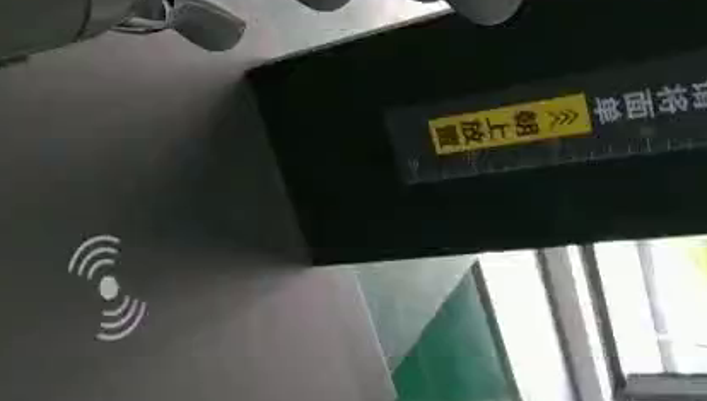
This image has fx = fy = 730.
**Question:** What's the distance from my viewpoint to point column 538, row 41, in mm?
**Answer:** It's roughly 381 mm from the lens.

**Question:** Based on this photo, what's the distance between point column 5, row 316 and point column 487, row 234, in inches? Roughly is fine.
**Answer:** roughly 10 in

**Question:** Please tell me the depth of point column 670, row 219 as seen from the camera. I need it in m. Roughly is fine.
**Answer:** 0.38 m.

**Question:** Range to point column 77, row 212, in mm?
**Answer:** Estimated at 355 mm.

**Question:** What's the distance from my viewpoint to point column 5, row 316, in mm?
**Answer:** Close to 314 mm.

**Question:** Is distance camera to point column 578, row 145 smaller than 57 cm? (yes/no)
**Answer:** yes

